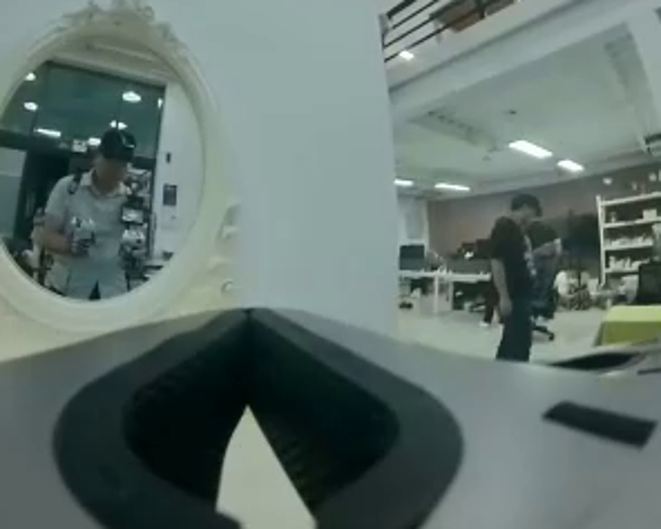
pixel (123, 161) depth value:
22.4 inches.
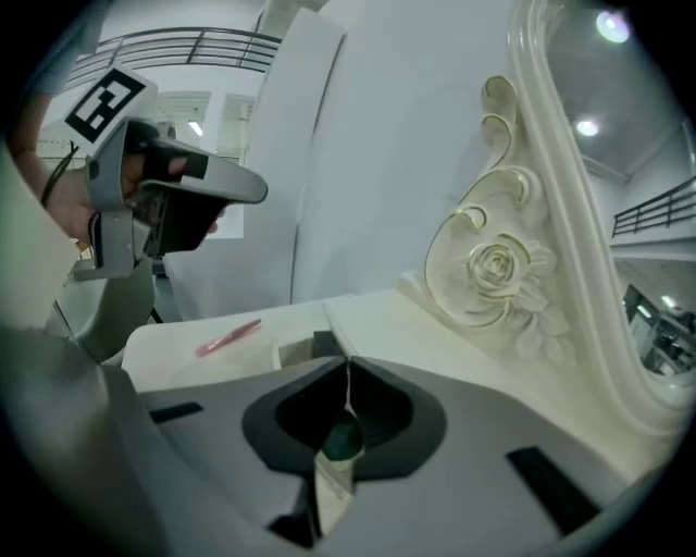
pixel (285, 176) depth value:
23.9 inches.
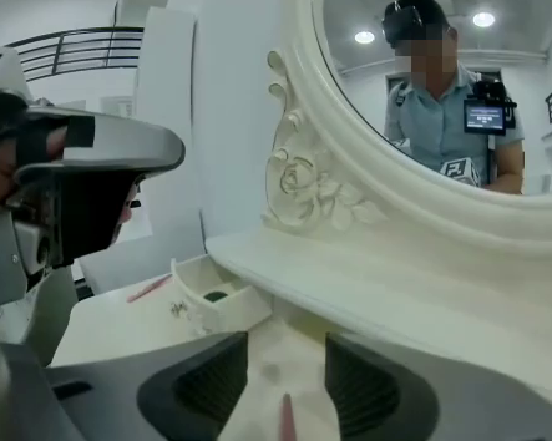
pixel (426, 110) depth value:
6.6 inches.
